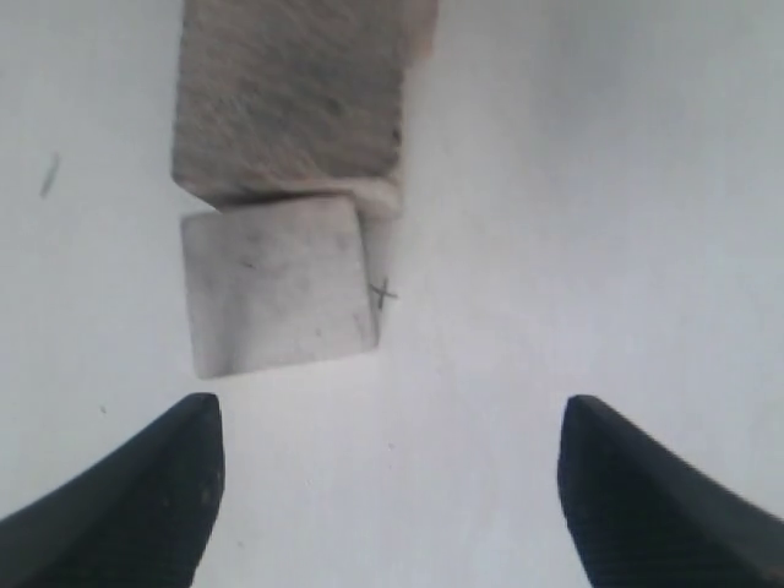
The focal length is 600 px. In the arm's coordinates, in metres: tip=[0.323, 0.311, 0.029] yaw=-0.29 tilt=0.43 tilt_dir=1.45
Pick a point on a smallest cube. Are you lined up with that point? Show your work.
Smallest cube: at (278, 288)
Going straight down, the gripper lands at: (398, 396)
Offset right in the picture ~ -0.025 m
Offset up in the picture ~ 0.028 m
Picture right, in the arm's axes = (cos(yaw), sin(yaw)) = (cos(-0.29), sin(-0.29)) = (0.958, -0.286)
Picture up, in the arm's axes = (-sin(yaw), cos(yaw)) = (0.286, 0.958)
Move = offset right * picture right + offset up * picture up = -0.025 * (0.958, -0.286) + 0.028 * (0.286, 0.958) = (-0.016, 0.034) m
Goal = tip + move = (0.323, 0.311) + (-0.016, 0.034) = (0.307, 0.345) m
Distance to move = sqrt((-0.016)**2 + 0.034**2) = 0.038 m
Lined up (within 0.02 m)? 0.038 >= 0.02, so no
